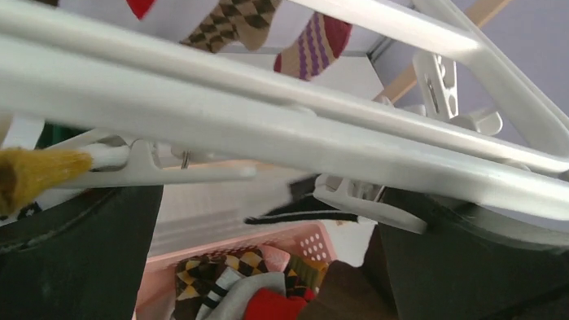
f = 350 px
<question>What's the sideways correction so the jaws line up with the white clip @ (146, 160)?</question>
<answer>3.5 cm left, roughly.</answer>
